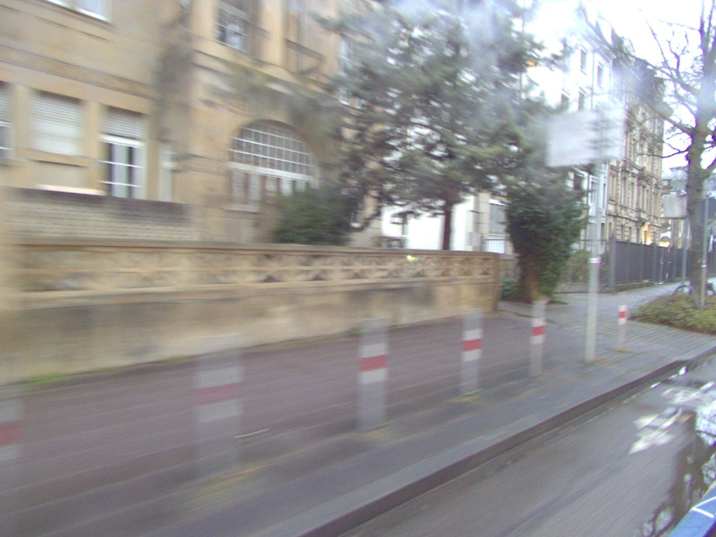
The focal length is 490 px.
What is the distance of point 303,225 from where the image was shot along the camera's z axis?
11.1 m

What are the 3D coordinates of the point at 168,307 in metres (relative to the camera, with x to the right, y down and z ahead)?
(-2.23, 0.44, 5.56)

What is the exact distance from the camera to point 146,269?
5.41m

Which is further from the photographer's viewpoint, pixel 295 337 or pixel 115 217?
pixel 115 217

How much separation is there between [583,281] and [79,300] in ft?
66.2

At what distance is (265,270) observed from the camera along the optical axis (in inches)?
265

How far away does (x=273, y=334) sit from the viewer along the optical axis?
6820 millimetres

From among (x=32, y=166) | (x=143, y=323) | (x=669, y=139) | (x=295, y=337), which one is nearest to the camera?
(x=143, y=323)

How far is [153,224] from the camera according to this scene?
945 cm

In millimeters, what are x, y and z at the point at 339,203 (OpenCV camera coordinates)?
(-458, -1501, 11725)

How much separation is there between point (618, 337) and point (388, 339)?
4732mm

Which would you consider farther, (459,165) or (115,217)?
(459,165)

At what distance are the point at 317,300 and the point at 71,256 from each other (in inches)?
140

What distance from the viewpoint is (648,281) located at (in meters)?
23.9

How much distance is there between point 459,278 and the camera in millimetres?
10677

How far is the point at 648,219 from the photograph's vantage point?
1918 inches

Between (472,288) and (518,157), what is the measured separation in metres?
2.86

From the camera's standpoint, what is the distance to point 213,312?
6027 mm

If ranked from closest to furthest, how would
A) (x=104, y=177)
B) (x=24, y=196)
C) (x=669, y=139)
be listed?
1. (x=24, y=196)
2. (x=104, y=177)
3. (x=669, y=139)

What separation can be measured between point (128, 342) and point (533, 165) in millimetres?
7557

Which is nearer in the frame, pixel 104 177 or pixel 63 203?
pixel 63 203

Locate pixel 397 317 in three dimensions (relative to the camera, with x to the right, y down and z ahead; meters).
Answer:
(0.71, 0.86, 9.03)

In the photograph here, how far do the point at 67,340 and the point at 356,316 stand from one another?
14.8 ft
